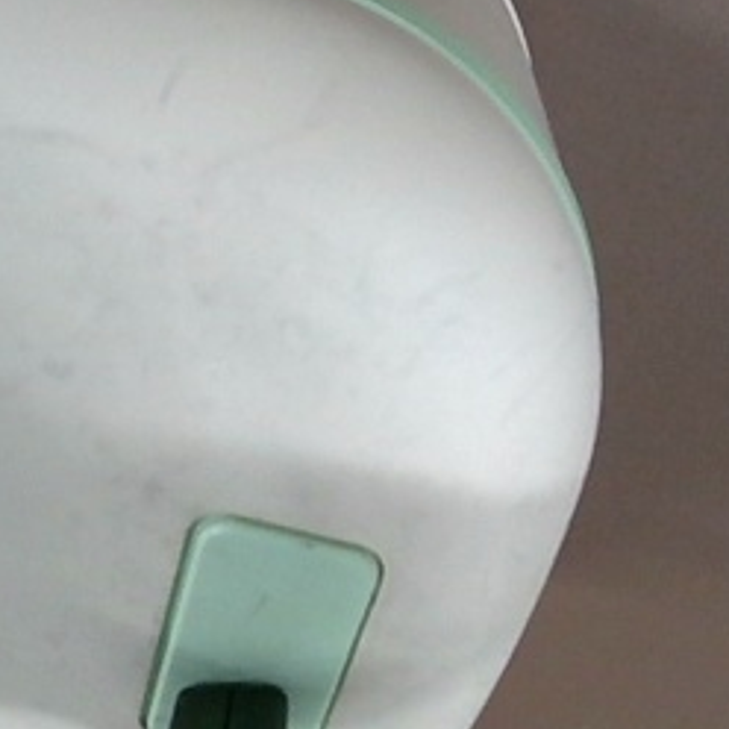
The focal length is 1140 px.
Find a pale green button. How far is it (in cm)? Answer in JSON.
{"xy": [271, 607], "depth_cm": 14.8}
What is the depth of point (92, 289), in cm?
12.9
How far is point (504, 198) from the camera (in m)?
0.13
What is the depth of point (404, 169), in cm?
12.8
